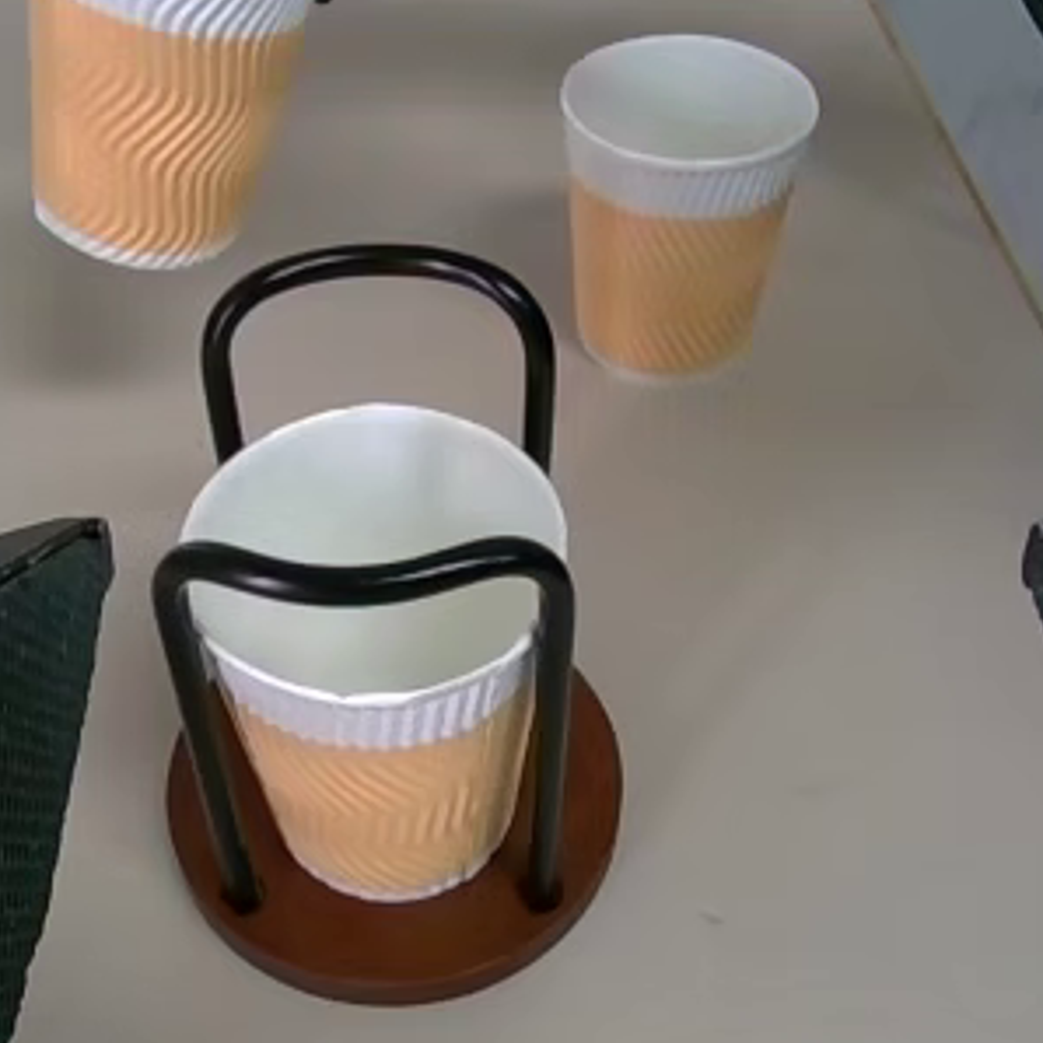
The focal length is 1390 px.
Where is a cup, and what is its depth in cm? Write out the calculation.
Pixel: (173, 5)
Edge pixels: (32, 52), (298, 43)
Apparent size = sqrt((298 - 32)**2 + (52 - 43)**2) = 266 px
Actual size ~ 6.2 cm
Depth = focal length * actual size / apparent size = 1390 * 6.2 / 266 = 32.4 cm
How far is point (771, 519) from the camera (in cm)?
37.5
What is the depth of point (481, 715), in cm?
23.5
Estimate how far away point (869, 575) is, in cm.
36.1
